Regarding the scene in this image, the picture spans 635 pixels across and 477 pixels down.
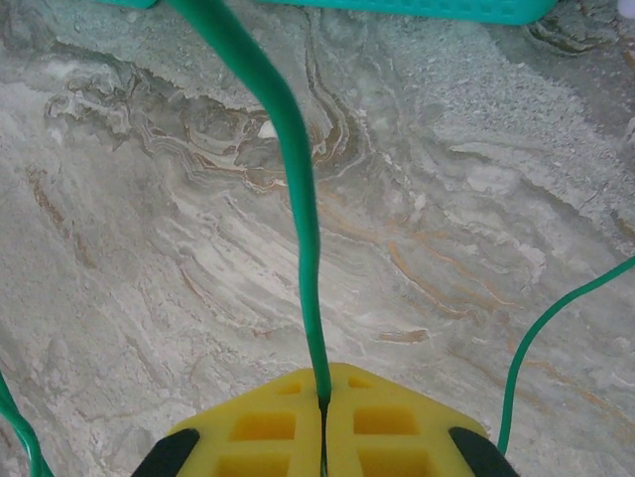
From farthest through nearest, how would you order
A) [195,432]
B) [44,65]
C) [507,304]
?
1. [44,65]
2. [507,304]
3. [195,432]

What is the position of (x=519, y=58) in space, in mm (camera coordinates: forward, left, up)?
(205, -107, 97)

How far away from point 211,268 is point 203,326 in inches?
1.40

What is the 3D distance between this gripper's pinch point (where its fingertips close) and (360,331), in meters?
0.115

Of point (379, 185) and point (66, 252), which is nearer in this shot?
point (379, 185)

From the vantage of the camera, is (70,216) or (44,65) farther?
(44,65)

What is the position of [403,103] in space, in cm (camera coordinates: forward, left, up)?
(22.2, -4.9, 7.8)

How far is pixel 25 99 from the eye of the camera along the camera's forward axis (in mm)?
341

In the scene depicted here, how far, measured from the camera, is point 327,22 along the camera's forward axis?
0.819ft

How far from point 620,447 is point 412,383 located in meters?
0.087

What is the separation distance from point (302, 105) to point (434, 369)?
6.75 inches

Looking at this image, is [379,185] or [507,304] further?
[379,185]

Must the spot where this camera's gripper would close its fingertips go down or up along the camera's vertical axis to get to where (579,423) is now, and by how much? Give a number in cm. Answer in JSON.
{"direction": "down", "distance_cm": 4.5}

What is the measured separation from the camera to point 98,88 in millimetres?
311

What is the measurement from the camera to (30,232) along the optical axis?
0.306 m

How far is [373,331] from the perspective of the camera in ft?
0.669

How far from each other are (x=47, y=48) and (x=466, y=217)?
1.265 ft

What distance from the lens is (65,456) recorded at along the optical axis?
0.254 meters

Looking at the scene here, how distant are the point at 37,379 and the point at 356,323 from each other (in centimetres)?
23.9

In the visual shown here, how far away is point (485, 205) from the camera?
197 millimetres

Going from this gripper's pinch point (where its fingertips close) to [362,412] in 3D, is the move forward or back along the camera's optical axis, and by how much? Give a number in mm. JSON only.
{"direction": "back", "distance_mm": 22}

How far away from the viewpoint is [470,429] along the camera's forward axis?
6.3 centimetres

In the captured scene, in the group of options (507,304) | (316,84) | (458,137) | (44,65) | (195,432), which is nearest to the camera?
(195,432)

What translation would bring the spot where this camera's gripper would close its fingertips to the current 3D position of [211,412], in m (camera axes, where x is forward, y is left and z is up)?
(-0.024, 0.020, 0.004)

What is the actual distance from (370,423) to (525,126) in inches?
7.21

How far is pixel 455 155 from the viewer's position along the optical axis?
0.207 m

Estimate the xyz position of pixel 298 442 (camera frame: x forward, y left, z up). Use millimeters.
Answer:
(60, 3, -32)
